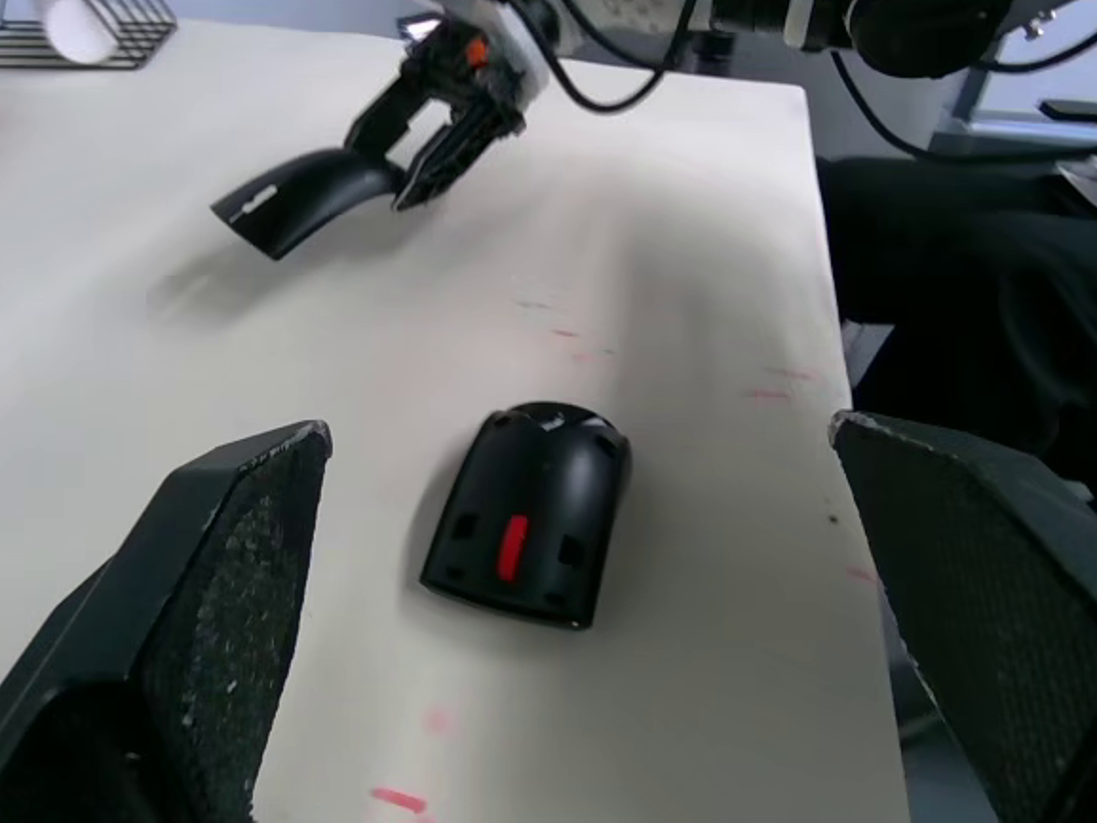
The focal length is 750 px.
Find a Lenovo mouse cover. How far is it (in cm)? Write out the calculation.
Position in the image: (525, 523)
Opposite edges: (453, 487), (611, 527)
Size in pixels = √((611 − 453)² + (527 − 487)²) = 163 px
True size ≈ 5.7 cm
Depth = focal length × true size / size in pixels = 750 × 5.7 / 163 = 26.2 cm
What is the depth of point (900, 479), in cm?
8.6
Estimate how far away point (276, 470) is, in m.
0.082
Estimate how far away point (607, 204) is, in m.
0.497
